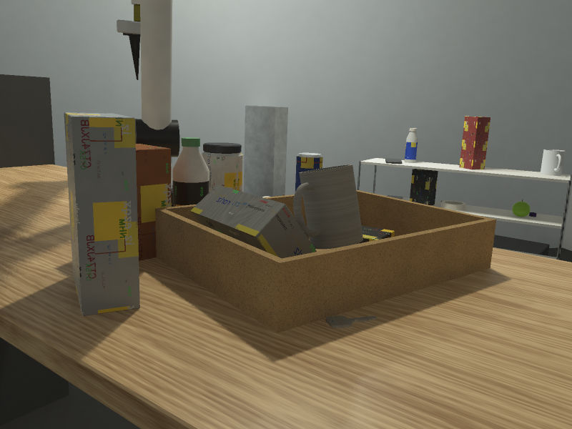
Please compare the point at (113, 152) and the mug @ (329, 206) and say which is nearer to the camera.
point at (113, 152)
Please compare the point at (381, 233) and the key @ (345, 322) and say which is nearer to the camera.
key @ (345, 322)
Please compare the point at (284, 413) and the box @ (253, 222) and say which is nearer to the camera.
point at (284, 413)
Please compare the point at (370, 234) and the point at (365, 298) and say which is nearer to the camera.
point at (365, 298)
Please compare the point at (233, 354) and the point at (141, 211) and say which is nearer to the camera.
point at (233, 354)
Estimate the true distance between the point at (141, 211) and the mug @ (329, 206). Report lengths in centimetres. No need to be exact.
27
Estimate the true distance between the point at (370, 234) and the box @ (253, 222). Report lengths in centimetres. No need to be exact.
27
